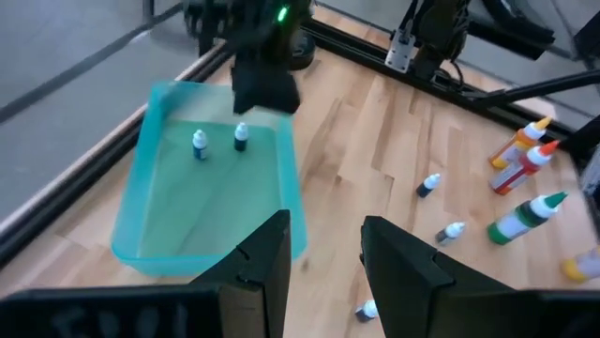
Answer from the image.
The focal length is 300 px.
point column 172, row 134 distance to camera: 44 centimetres
closest to lens, point column 166, row 186 or point column 440, row 31: point column 166, row 186
point column 154, row 176 depth: 40 centimetres
greater camera distance (point column 339, row 247, point column 528, row 135): point column 528, row 135
straight-line distance point column 339, row 247 to point column 172, row 134: 29 centimetres
point column 117, row 52 distance from lens: 177 centimetres
